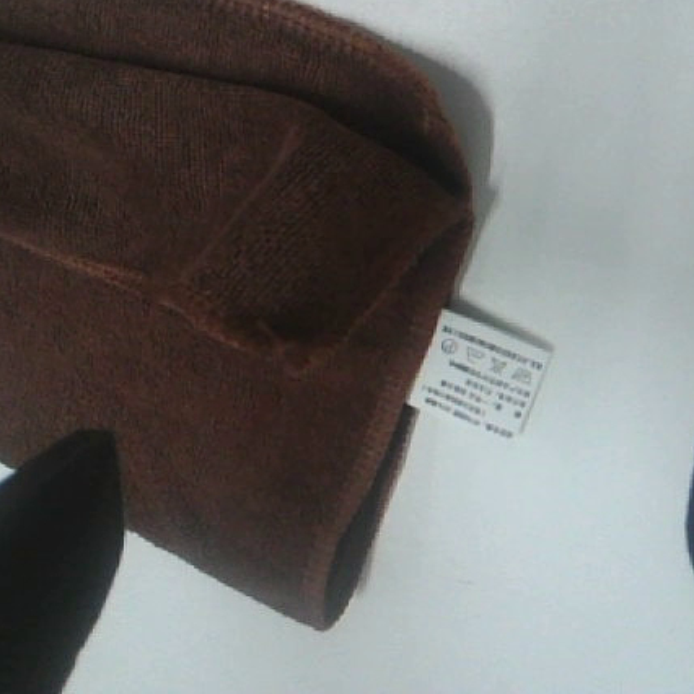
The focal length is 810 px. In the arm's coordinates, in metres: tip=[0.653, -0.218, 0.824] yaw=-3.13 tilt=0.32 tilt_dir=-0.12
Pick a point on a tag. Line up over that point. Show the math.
Tag: pixel (479, 375)
Where the gripper would land: (502, 304)
Error right in the image: about -0.004 m
Error up in the image: about -0.019 m
Image right, in the arm's axes = (cos(yaw), sin(yaw)) = (cos(-3.13), sin(-3.13)) = (-1.000, -0.012)
Image up, in the arm's axes = (-sin(yaw), cos(yaw)) = (0.012, -1.000)
Move = error right * image right + error up * image up = -0.004 * (-1.000, -0.012) + (-0.019) * (0.012, -1.000) = (0.004, 0.019) m
Goal = tip + move = (0.653, -0.218) + (0.004, 0.019) = (0.657, -0.199) m
Length of the move = sqrt(0.004^2 + 0.019^2) = 0.019 m
Lined up to begin with (within 0.02 m)? 0.019 < 0.02, so yes
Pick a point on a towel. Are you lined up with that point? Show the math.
Towel: pixel (176, 197)
Where the gripper would land: (502, 304)
Error right in the image: about -0.082 m
Error up in the image: about 0.021 m
Image right, in the arm's axes = (cos(yaw), sin(yaw)) = (cos(-3.13), sin(-3.13)) = (-1.000, -0.012)
Image up, in the arm's axes = (-sin(yaw), cos(yaw)) = (0.012, -1.000)
Move = error right * image right + error up * image up = -0.082 * (-1.000, -0.012) + 0.021 * (0.012, -1.000) = (0.082, -0.020) m
Goal = tip + move = (0.653, -0.218) + (0.082, -0.020) = (0.735, -0.238) m
Length of the move = sqrt(0.082^2 + (-0.020)^2) = 0.084 m
Lined up (within 0.02 m)? 0.084 >= 0.02, so no
